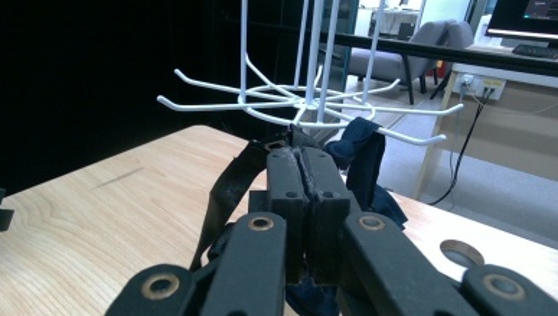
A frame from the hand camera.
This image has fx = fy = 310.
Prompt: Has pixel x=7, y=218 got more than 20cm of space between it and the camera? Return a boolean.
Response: True

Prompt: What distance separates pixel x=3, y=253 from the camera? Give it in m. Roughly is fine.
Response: 0.35m, roughly.

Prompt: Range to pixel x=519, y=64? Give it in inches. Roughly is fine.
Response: It's 36in away.

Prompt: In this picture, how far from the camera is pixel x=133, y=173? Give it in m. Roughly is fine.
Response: Depth: 0.51m.

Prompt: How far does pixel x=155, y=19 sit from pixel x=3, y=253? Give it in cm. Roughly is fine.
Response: 108cm or so.

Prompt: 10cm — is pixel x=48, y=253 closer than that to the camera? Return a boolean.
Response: False

